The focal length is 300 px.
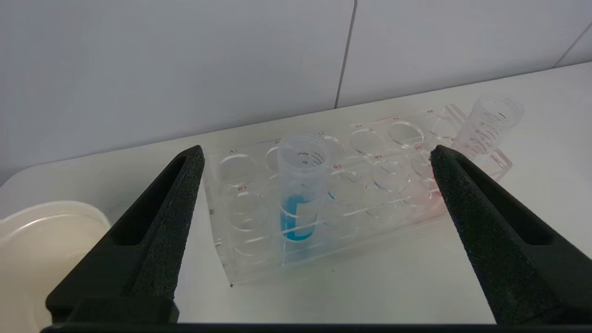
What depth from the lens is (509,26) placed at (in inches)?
15.27

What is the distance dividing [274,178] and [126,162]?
19.6 centimetres

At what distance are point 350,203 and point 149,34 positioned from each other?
0.223 meters

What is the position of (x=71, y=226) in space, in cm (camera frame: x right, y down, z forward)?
(-14.6, 4.1, 19.5)

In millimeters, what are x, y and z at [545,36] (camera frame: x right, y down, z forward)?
(363, -184, 425)

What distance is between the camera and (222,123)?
35.3 centimetres

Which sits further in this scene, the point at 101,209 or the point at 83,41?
the point at 101,209

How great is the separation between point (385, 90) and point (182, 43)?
0.261 meters

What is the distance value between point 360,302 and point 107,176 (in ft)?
0.925

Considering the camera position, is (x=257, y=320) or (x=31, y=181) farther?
(x=31, y=181)

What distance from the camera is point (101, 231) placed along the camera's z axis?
0.625 ft

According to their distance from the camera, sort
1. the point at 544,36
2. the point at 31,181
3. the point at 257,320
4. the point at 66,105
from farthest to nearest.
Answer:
the point at 544,36, the point at 31,181, the point at 66,105, the point at 257,320

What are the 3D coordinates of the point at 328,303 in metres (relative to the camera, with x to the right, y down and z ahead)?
(0.029, 0.114, 0.245)

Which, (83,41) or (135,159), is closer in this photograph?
(83,41)

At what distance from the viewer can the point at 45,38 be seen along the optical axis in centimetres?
23.0

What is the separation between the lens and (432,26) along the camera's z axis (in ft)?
1.132

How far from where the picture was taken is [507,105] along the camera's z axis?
0.210 meters

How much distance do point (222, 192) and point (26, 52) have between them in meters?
0.191

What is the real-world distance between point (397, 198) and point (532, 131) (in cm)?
26.4

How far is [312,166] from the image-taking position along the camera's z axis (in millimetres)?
185

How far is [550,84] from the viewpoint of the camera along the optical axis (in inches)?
17.92

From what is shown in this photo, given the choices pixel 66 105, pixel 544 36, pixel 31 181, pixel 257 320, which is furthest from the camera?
pixel 544 36

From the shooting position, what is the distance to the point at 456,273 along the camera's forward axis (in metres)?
0.264
